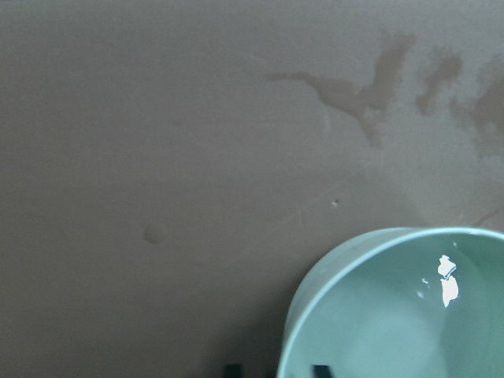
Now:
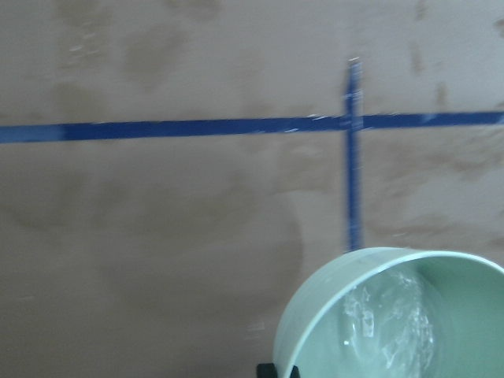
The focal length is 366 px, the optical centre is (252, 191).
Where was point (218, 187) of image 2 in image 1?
out of view
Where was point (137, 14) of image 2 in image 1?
out of view
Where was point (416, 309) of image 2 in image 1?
out of view
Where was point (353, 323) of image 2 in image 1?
out of view
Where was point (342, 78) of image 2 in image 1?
out of view
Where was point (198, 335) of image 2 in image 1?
out of view
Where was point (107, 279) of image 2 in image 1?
[430, 184]
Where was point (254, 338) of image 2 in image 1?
out of view
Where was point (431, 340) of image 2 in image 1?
out of view
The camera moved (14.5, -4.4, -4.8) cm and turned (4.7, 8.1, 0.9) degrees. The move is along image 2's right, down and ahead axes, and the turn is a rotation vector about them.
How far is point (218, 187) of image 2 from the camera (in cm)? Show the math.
Match in image 1: out of view, so can't triangulate
Depth by eye ≈ 23.6 cm
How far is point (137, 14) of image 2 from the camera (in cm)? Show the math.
Match in image 1: out of view, so can't triangulate
Depth by eye ≈ 22.1 cm
